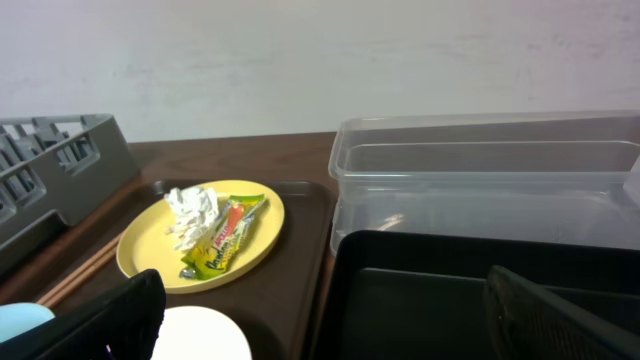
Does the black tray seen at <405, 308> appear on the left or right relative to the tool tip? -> Looks like right.
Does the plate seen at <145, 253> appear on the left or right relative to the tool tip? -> Looks like left.
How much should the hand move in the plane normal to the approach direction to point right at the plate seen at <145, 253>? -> Move the gripper 7.5 in to the left and 6.0 in down.
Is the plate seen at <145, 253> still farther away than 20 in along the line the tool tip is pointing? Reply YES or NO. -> NO
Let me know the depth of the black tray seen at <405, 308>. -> About 10.8 in.
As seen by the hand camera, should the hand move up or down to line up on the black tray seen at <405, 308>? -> I'd say down.
